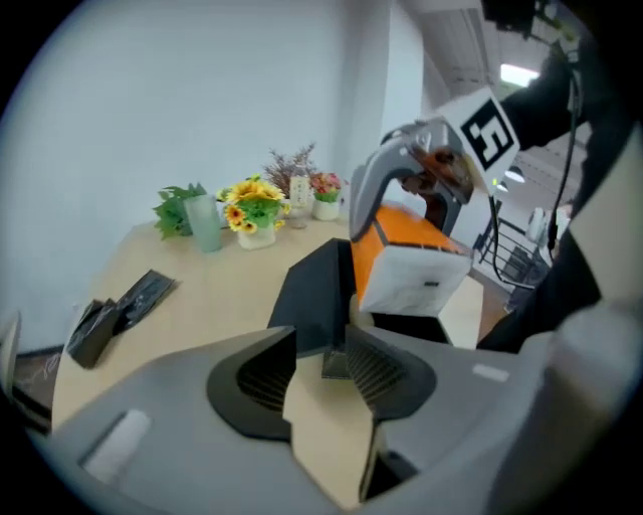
Depth estimate for point (239,132), please. Measure in mm.
~563 mm

Tell me the distance from the camera to point (277,334). Measure in mm.
~80 mm

Report the depth value at point (284,177). Measure in mm.
~484 mm

Estimate the extra distance from the camera to point (212,261) compared with point (412,275). Measure in mm.
~208 mm

Camera-to-point (452,307) range (mm)?
~276 mm

Is point (240,313) nearer than 100 mm to the camera or not? True or false?
false

